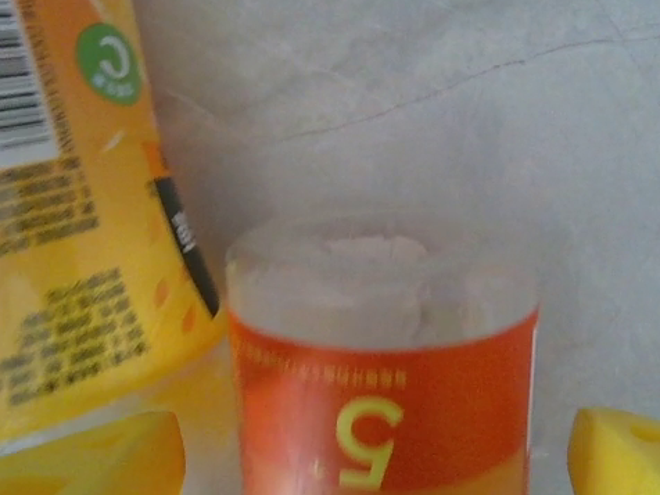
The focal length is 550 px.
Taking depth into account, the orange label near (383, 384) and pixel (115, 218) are 58 millimetres apart.
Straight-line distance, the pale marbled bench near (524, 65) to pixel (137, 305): 99 millimetres.
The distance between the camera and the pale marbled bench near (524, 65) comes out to 124 millimetres.
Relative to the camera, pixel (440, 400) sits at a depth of 79 millimetres.
